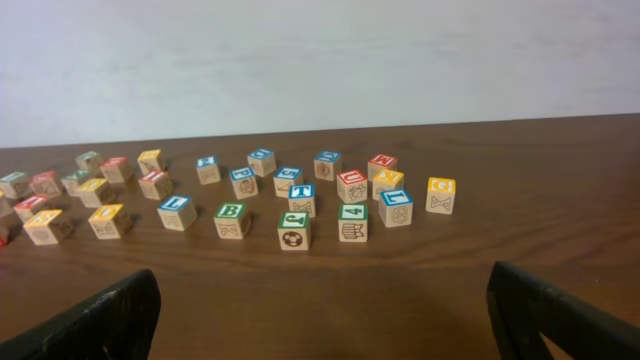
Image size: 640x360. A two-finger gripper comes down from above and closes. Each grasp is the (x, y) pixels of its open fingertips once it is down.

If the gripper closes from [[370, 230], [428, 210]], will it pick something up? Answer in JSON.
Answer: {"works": false, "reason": "blocked"}

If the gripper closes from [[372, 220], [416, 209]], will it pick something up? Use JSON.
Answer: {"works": true}

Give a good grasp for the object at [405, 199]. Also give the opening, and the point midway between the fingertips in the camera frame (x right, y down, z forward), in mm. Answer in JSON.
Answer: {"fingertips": [[372, 217], [416, 210]], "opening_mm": 53, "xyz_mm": [90, 42, 376]}

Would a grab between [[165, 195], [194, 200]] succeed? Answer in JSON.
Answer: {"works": false, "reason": "finger_hits_object"}

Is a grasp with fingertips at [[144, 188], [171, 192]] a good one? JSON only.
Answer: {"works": true}

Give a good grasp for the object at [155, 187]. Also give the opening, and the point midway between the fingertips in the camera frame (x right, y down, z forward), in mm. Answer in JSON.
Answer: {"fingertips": [[136, 200], [177, 180]], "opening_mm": 64, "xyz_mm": [-228, 17, 465]}

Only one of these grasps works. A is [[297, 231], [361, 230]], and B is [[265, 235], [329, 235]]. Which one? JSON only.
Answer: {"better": "B", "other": "finger_hits_object"}

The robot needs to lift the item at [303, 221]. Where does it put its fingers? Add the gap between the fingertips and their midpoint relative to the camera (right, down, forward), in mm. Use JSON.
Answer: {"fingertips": [[273, 236], [321, 236]], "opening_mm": 53, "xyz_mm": [-21, 64, 357]}

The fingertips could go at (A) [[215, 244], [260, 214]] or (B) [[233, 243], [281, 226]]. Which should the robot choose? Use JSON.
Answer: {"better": "A", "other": "slips"}

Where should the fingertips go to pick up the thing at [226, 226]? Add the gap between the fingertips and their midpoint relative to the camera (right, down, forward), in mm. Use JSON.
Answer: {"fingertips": [[211, 224], [257, 229]], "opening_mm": 60, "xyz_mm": [-97, 57, 379]}

